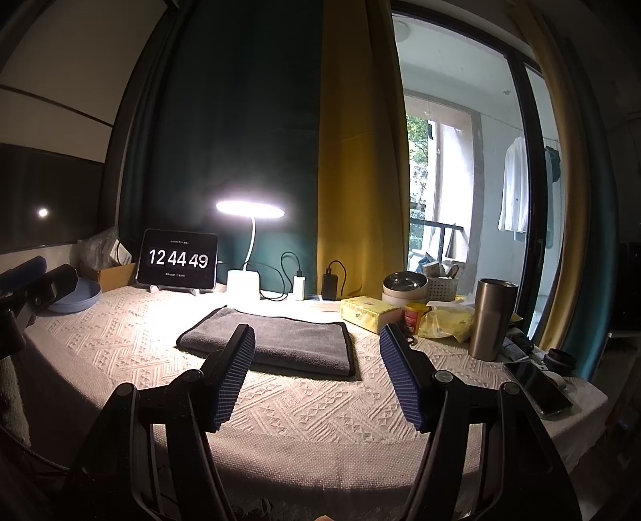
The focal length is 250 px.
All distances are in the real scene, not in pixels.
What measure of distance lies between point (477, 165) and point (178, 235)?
8.321 feet

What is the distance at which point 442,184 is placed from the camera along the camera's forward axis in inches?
94.39

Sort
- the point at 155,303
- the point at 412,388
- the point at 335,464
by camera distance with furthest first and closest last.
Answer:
the point at 155,303
the point at 335,464
the point at 412,388

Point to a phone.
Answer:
[537,384]

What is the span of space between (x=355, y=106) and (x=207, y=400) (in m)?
0.75

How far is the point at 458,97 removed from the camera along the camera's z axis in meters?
1.75

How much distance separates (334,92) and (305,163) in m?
0.26

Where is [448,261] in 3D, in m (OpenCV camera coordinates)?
(1.361, -0.012, 2.301)

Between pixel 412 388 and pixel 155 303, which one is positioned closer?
pixel 412 388

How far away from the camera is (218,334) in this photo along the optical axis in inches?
16.42

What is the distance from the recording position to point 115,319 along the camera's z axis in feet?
1.23

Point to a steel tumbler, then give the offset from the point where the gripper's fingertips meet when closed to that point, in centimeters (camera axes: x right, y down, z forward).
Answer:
(490, 316), offset (31.4, 6.2, 23.0)

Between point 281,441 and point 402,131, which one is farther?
point 402,131

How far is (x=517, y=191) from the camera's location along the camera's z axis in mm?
1359

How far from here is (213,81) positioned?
617mm

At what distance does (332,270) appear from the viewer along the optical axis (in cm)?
69.6

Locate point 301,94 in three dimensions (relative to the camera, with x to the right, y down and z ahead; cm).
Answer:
(-4.7, -50.8, 62.3)

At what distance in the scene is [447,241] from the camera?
2.38 meters

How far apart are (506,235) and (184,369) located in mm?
2710
